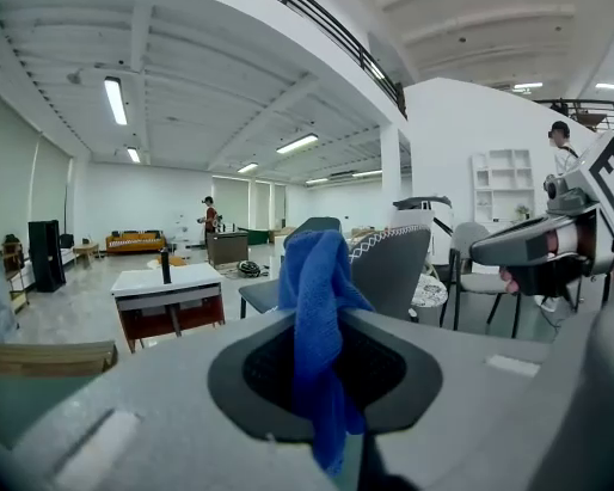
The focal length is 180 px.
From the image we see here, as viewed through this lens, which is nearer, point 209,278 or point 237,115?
point 209,278

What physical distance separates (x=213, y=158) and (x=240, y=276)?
3688 mm

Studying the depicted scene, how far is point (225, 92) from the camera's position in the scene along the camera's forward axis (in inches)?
75.42

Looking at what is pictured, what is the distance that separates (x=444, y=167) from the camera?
2.602m

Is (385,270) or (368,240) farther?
(385,270)

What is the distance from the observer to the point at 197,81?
5.312ft

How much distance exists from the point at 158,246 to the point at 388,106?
6.732 meters

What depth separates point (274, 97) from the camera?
215.1 cm

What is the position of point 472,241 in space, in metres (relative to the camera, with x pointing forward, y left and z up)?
(1.081, -1.255, -0.011)

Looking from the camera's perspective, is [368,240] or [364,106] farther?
[364,106]

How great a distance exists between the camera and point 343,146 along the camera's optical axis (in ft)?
12.269

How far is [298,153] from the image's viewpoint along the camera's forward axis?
4.644 metres

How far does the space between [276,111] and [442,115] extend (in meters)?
3.145

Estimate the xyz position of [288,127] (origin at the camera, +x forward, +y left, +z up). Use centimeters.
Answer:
(313.3, 39.4, 234.1)

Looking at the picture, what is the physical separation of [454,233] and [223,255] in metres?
3.853

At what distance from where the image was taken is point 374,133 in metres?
3.090

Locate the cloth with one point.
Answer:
(318, 337)

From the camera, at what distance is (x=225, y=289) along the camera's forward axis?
275.2 centimetres
